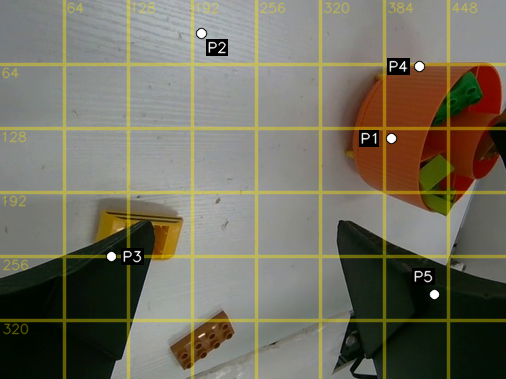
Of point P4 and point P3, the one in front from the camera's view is point P3.
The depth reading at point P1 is 289 mm.
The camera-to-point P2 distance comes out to 226 mm.
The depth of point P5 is 68 mm.
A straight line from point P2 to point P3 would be 183 mm long.
